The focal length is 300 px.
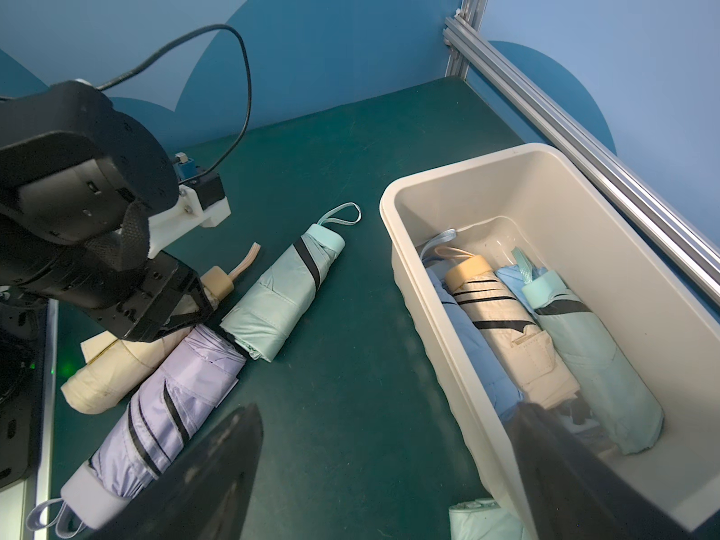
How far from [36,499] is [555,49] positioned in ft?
2.599

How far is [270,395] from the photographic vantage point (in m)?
0.341

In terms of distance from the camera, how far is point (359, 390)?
1.122ft

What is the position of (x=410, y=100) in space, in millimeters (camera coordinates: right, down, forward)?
(102, -319, 591)

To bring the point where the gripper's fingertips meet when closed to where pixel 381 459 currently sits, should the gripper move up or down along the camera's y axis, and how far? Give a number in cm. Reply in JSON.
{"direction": "down", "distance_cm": 13.1}

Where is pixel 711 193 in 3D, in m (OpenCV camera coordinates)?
(0.415, -0.083, 0.322)

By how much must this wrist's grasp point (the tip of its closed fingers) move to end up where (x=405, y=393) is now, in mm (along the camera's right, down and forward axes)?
(44, 81, 243)

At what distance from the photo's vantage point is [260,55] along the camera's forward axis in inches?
18.08

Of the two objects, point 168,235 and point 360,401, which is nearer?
point 168,235

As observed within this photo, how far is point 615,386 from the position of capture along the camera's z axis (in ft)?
0.867

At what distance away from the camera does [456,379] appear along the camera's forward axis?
215mm

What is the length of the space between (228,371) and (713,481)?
1.269ft

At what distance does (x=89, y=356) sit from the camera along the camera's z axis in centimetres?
31.3

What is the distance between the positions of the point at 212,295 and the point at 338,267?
5.97 inches

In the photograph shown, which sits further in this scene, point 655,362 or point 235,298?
point 235,298

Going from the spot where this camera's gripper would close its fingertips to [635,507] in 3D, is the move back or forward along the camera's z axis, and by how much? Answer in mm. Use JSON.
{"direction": "back", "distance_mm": 41}

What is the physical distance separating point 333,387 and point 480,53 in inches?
22.50

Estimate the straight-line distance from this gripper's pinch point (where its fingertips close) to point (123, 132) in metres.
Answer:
0.202

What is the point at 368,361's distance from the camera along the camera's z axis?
0.357m

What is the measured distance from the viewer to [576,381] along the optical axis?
0.273m

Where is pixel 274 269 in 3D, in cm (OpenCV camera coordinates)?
(-10.1, -0.1, 37.1)

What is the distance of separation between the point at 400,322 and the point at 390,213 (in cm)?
15.5

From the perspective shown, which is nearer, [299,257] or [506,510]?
[506,510]

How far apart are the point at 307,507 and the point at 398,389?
132 mm

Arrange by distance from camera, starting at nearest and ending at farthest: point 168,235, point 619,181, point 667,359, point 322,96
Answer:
point 168,235, point 667,359, point 619,181, point 322,96

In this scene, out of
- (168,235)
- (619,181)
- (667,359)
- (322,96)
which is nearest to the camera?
(168,235)

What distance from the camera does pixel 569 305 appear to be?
0.289m
